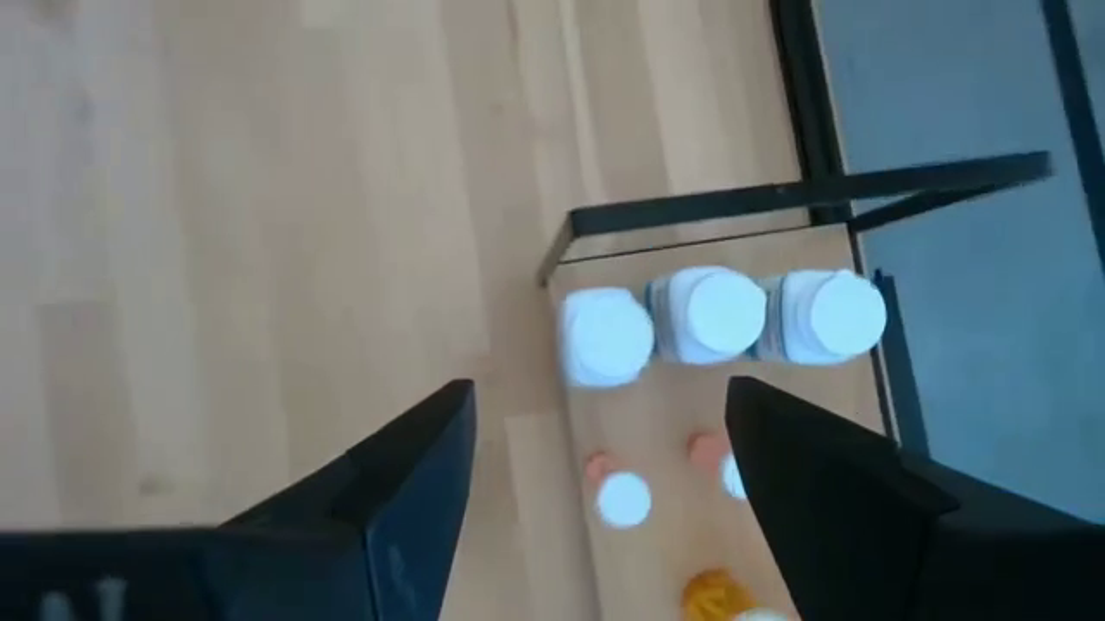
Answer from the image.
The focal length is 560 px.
Suppose a gust pushed the bottle at pixel (826,307) rightward in the camera's view. Would that bring it nearer to the white cap at pixel (624,499) side to side?
Options: no | yes
no
Between the white cap at pixel (624,499) and the bottle at pixel (826,307), which would min() with key set to pixel x return, the white cap at pixel (624,499) or the bottle at pixel (826,307)?
Options: the white cap | the bottle
the white cap
